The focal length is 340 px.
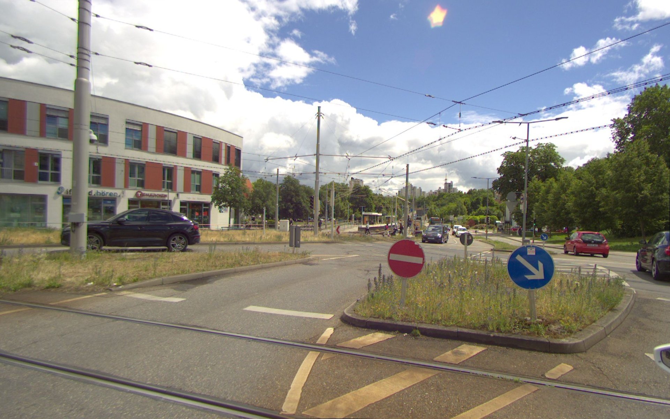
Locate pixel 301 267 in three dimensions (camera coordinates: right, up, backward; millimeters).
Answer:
(-1150, -1691, -10938)

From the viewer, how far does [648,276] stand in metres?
10.8

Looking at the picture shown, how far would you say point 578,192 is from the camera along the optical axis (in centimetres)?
3914

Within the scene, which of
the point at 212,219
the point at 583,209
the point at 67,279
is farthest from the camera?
the point at 212,219

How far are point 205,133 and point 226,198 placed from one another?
9705 mm

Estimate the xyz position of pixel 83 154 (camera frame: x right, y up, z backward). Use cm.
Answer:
(-682, 147, -924)

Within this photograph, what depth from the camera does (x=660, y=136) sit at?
43.9m

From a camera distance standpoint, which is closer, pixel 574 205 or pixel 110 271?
pixel 110 271

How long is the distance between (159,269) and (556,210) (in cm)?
5078

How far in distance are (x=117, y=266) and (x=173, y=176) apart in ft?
111

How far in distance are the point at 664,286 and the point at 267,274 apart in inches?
416

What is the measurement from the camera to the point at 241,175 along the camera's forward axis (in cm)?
4357

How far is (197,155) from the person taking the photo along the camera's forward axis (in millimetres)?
42808

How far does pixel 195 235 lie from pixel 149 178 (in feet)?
92.0

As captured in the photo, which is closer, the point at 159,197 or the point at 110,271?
the point at 110,271

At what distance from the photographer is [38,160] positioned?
31060mm

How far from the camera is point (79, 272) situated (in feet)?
26.9

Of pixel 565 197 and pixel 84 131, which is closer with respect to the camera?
pixel 84 131

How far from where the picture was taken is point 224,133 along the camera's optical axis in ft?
155

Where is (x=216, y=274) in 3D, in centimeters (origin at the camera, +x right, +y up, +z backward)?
(-306, -151, -866)

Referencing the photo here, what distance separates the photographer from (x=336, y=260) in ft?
42.9

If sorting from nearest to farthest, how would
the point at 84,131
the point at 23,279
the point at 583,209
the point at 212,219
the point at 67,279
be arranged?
the point at 23,279 → the point at 67,279 → the point at 84,131 → the point at 583,209 → the point at 212,219

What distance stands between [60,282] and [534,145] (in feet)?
275
